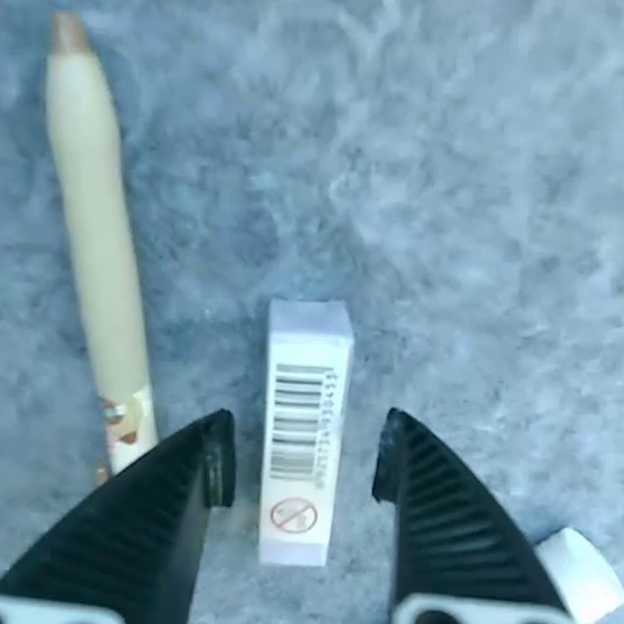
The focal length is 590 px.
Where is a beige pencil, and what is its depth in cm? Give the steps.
Pixel: (98, 263)
Edges: (70, 246), (131, 237)
Apparent size = sqrt((131 - 70)^2 + (246 - 237)^2) = 62 px
True size: about 1.1 cm
Depth = focal length * true size / apparent size = 590 * 1.1 / 62 = 10.5 cm
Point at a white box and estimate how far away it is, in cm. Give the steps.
Pixel: (309, 364)
Edges: (264, 431), (342, 435)
Apparent size = sqrt((342 - 264)^2 + (435 - 431)^2) = 78 px
True size: about 1.5 cm
Depth = focal length * true size / apparent size = 590 * 1.5 / 78 = 11.3 cm
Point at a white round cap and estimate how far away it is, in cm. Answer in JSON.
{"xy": [579, 571], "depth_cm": 14.2}
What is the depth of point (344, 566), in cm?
16.0
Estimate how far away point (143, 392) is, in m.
0.126
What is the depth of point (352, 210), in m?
0.113
